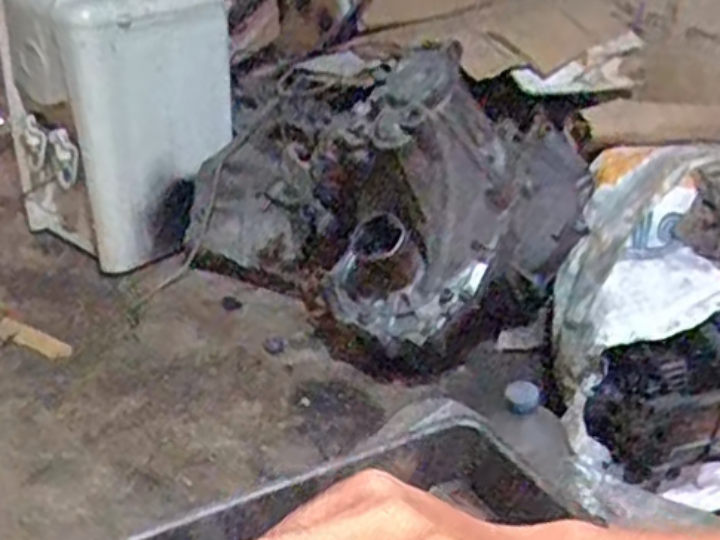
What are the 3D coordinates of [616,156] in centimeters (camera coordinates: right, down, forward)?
(41.5, -18.2, 140.5)

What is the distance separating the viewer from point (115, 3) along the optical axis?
1.359m

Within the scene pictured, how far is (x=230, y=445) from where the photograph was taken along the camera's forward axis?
46.08 inches

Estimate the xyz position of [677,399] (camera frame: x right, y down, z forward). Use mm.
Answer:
(411, 168, 1102)

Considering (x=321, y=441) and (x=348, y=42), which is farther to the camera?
(x=348, y=42)

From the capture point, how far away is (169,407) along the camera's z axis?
50.42 inches

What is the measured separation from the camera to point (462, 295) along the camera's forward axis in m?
1.232

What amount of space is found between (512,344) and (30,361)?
0.745 metres

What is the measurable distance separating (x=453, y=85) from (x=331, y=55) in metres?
0.516

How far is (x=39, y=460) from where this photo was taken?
114.3 centimetres

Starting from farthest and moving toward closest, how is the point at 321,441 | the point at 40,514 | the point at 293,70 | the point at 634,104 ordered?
the point at 293,70, the point at 634,104, the point at 321,441, the point at 40,514

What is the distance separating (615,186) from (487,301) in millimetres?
271

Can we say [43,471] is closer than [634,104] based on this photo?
Yes

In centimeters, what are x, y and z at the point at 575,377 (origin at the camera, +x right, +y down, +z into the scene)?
(27.8, 13.9, 110.3)

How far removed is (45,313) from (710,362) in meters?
1.023

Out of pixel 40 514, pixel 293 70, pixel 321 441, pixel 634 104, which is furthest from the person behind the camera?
pixel 293 70

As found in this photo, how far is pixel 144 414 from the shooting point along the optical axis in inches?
48.51

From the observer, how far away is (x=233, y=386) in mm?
1310

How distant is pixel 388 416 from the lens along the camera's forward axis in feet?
4.022

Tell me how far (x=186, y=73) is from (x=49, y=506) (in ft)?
2.494

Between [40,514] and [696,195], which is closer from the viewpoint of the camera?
[40,514]

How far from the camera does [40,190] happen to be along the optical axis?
1.610 meters

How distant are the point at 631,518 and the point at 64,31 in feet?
3.540
